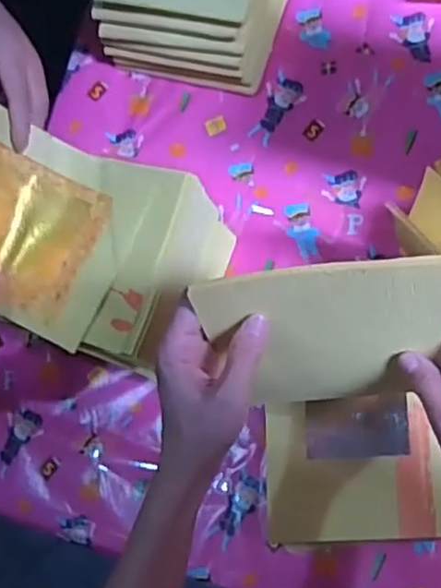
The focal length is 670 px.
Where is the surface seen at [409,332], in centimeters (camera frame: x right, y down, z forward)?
(12.6, 2.6, 43.8)

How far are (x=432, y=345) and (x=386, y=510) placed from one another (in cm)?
17.9

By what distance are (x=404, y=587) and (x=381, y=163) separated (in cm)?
42.1

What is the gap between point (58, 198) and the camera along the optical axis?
62.1cm

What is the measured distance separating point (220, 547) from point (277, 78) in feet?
1.613

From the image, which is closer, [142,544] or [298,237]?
[142,544]

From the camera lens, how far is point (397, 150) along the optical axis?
695 millimetres

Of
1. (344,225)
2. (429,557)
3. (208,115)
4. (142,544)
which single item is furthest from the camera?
(208,115)

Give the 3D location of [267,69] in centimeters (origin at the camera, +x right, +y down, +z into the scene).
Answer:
(5.3, -23.4, 75.6)

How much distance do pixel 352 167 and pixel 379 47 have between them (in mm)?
133

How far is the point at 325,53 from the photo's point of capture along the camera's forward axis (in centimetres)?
74.7

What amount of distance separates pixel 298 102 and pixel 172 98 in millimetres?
139

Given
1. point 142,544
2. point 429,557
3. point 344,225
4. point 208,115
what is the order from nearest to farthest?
point 142,544, point 429,557, point 344,225, point 208,115

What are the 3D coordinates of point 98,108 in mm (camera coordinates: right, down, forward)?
(-128, -197, 795)

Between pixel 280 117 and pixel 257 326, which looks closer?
pixel 257 326

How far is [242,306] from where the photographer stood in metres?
0.427

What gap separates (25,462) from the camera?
0.712 meters

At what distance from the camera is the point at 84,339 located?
0.583 m

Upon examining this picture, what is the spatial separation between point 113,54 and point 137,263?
0.302 metres

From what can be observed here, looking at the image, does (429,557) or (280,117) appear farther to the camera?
(280,117)

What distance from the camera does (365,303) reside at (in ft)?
1.388

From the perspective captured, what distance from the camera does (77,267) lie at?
60.6cm

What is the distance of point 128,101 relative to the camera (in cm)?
79.2
